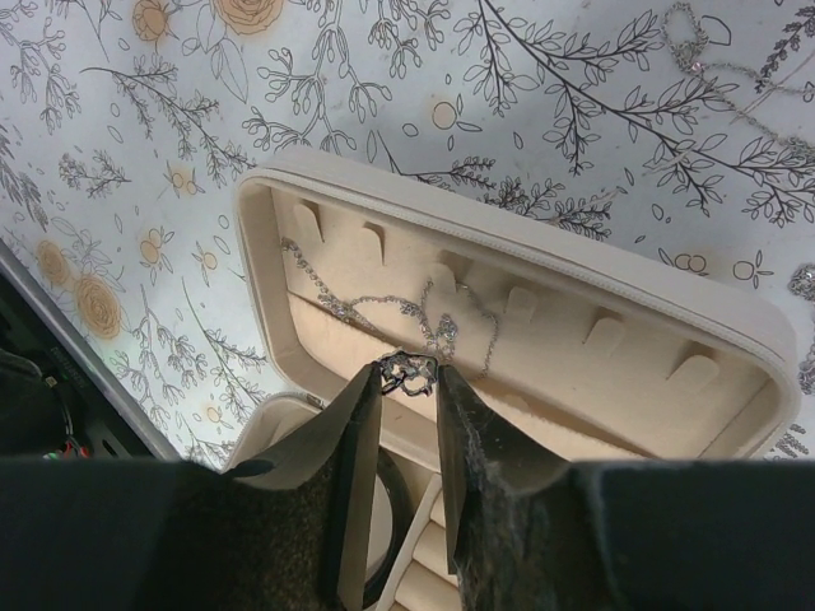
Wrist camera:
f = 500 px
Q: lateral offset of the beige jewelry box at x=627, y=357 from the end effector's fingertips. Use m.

right: 0.058

